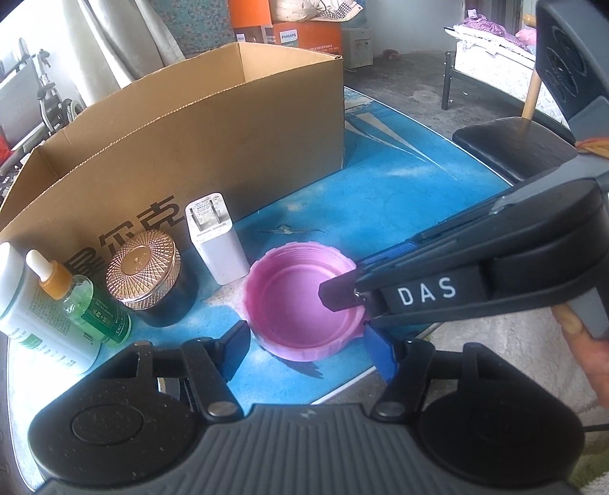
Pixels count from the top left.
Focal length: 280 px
Locate a white charger and estimate the distance from the camera (inches).
(215, 238), 6.5 inches
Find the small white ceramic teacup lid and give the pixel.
not visible
Does this frame include the green dropper bottle? Reply YES or NO.
YES
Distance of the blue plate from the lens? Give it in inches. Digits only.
not in view
Locate an open cardboard box with one point.
(213, 133)
At which pixel can you see the black stool, and how far away, in inches?
(510, 144), 15.6 inches
